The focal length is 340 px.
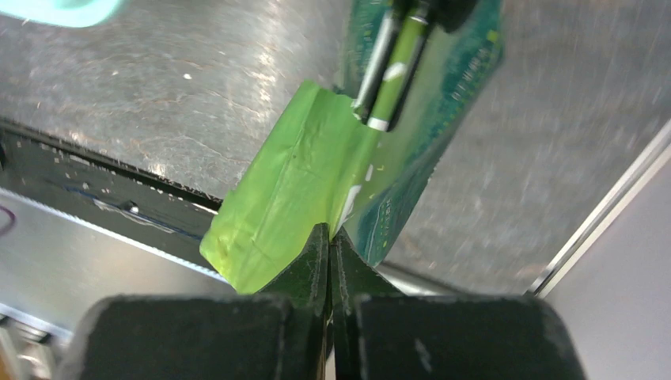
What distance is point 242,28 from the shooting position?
1.138 feet

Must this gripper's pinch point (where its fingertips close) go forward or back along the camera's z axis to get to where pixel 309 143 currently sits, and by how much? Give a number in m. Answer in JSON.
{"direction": "forward", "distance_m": 0.022}

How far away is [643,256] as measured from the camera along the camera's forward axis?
33.3cm

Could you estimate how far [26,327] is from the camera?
2.496 ft

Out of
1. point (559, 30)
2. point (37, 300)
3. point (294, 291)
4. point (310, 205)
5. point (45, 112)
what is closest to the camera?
point (294, 291)

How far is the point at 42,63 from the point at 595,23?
0.600 m

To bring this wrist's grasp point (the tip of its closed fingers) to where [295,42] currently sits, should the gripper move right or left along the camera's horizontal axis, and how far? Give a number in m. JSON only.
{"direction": "left", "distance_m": 0.037}

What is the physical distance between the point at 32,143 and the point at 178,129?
0.253 m

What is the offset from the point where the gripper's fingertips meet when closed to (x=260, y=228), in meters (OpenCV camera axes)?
(-0.036, 0.002, 0.029)

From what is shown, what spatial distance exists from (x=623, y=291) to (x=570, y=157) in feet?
0.489

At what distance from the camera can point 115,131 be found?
44.8 cm

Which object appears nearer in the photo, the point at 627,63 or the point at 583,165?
the point at 627,63

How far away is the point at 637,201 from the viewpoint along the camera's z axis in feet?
1.120

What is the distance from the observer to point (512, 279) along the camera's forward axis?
416 mm

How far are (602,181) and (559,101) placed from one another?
3.87 inches

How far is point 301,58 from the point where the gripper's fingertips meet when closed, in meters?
0.253

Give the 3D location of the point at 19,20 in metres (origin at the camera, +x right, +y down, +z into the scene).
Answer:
(-0.373, -0.201, 0.402)

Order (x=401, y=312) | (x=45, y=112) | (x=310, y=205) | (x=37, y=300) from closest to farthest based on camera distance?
(x=401, y=312), (x=310, y=205), (x=45, y=112), (x=37, y=300)

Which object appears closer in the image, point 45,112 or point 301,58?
point 301,58

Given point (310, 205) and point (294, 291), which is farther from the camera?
point (310, 205)

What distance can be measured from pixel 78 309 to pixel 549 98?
862mm

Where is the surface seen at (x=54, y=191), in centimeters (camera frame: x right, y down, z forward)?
(-43.6, 0.2, 52.6)

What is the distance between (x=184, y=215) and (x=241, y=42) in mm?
263

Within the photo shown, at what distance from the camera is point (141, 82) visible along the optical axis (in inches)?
15.91

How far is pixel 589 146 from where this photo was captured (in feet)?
1.064

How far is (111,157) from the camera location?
471mm

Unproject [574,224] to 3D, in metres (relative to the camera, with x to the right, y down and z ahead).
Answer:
(0.261, 0.036, 0.366)
